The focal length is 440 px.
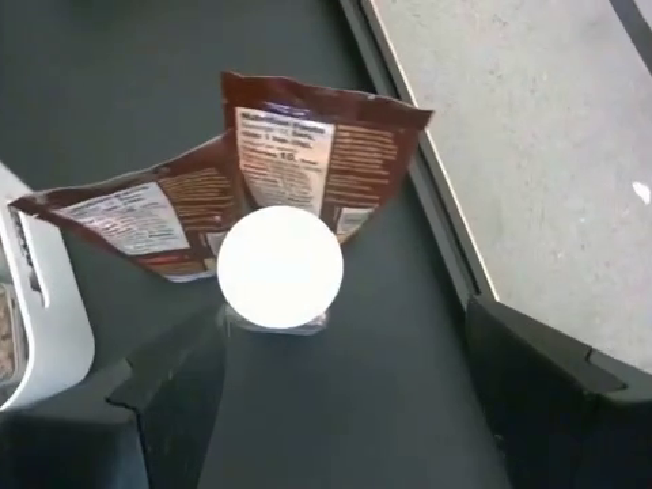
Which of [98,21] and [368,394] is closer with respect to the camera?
[368,394]

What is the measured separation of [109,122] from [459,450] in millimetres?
288

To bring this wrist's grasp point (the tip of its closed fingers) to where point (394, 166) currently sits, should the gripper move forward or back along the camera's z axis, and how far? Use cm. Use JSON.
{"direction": "forward", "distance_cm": 7.8}

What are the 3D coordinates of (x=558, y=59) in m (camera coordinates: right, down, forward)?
(0.631, -0.505, 1.250)

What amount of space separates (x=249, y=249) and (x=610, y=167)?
131.0 cm

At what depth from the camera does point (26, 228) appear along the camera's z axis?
0.206 metres

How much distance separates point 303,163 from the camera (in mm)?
190

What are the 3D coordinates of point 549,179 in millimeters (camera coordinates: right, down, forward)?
(566, -164, 1170)

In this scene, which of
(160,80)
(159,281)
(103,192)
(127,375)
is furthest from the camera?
(160,80)

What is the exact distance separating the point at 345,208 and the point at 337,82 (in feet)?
0.400

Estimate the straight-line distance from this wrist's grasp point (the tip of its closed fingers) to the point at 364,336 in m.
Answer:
0.153

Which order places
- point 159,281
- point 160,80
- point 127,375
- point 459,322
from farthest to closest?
point 160,80 → point 159,281 → point 459,322 → point 127,375

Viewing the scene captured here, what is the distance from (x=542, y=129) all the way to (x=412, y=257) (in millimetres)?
1089

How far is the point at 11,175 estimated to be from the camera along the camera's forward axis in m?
0.211

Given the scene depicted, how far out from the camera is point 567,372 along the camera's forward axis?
7.0 cm

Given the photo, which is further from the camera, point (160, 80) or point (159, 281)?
point (160, 80)

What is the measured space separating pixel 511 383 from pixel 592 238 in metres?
1.248

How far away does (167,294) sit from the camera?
0.252m

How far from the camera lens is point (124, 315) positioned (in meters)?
0.247

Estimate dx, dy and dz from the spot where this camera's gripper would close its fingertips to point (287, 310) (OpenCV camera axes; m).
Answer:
(-0.015, 0.003, 0.041)

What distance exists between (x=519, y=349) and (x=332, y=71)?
0.257 metres

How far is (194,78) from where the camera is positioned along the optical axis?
288 millimetres

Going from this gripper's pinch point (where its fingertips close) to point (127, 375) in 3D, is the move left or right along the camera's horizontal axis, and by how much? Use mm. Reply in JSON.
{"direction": "left", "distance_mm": 33}

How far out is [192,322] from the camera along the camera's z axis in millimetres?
91

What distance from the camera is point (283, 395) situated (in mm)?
245

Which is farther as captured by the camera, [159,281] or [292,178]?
[159,281]

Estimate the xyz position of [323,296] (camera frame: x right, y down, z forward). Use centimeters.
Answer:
(-0.1, 1.8, 15.3)
